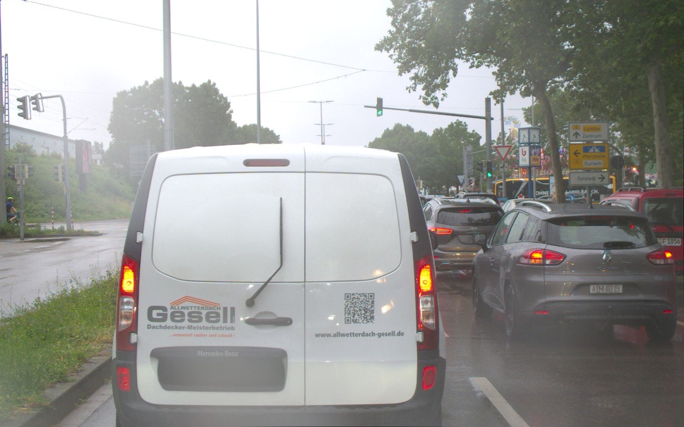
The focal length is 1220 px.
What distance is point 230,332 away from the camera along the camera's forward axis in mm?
5927

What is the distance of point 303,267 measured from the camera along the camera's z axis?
600 centimetres

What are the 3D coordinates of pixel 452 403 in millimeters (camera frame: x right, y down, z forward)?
(555, 951, 6003)

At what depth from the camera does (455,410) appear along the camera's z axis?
5.95m

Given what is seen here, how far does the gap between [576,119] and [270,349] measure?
127ft

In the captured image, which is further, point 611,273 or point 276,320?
point 611,273

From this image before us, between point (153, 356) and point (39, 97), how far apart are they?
56399 millimetres

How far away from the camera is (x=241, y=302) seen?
19.7 feet

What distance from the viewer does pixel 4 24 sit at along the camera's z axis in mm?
52573

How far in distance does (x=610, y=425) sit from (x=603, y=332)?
889 millimetres

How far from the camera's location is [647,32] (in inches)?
1156

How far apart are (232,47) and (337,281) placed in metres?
1.26

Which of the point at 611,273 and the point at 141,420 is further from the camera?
the point at 611,273

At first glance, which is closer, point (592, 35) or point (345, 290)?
point (345, 290)

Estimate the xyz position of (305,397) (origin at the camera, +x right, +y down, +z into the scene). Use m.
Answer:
(-0.17, 0.92, 6.00)

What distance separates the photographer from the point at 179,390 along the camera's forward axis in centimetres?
603

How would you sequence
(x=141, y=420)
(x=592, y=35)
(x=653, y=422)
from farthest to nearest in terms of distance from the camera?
(x=592, y=35) > (x=653, y=422) > (x=141, y=420)

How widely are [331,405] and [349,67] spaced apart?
65.1 inches

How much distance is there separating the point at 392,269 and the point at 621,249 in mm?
6432

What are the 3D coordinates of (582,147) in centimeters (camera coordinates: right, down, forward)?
(866, -220, 4348)

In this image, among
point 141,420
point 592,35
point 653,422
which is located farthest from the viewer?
point 592,35

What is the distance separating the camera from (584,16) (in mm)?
37799

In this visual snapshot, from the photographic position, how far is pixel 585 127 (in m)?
43.5
